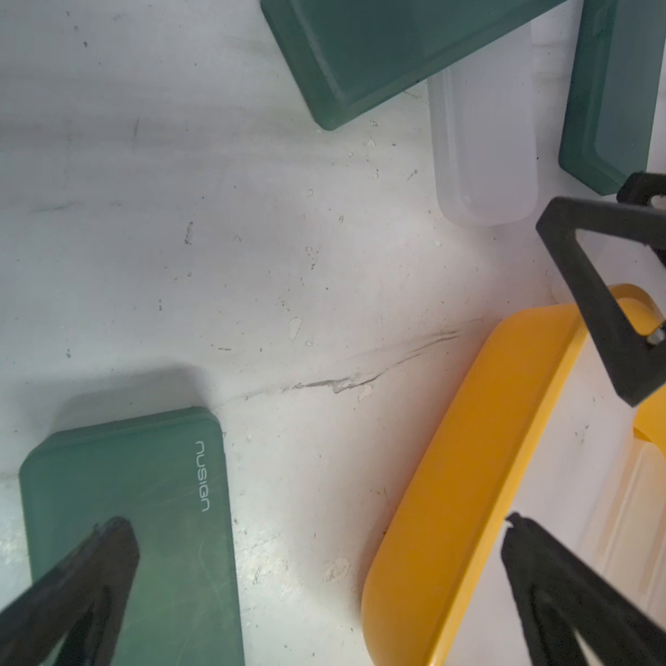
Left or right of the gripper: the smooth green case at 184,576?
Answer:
left
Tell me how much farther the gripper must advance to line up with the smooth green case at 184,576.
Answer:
28 mm
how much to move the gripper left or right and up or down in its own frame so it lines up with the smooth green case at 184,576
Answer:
left by 57 mm and down by 61 mm
